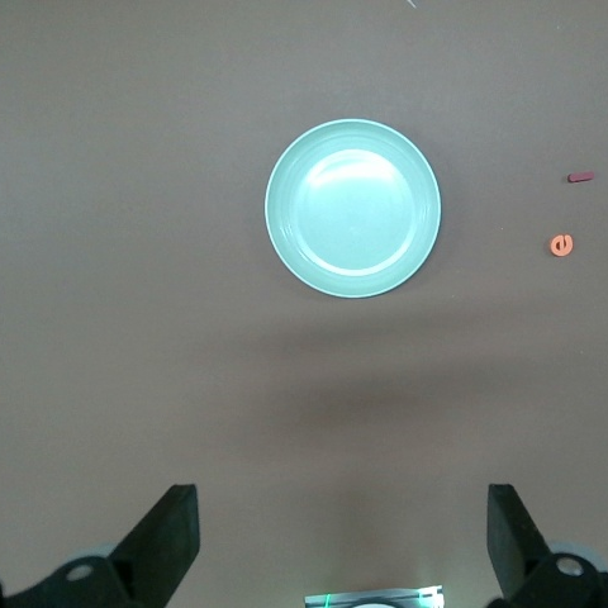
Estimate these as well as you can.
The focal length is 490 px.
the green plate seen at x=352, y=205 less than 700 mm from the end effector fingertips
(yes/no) yes
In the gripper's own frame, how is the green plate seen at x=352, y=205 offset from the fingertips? 16 mm left, 146 mm up and 421 mm forward
